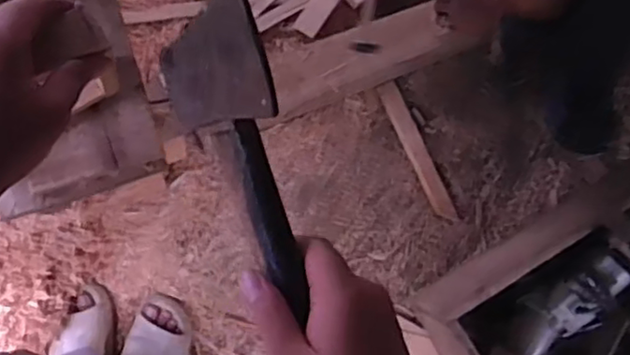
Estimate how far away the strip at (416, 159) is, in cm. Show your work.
Opposite edges: (384, 84), (450, 220)
Actual size: about 32.9 cm
Size in the image = sqrt((450 - 384)^2 + (220 - 84)^2) = 151 px
Focal length: about 660 px
Distance = focal length * actual size / size in the image = 660 * 32.9 / 151 = 143.8 cm
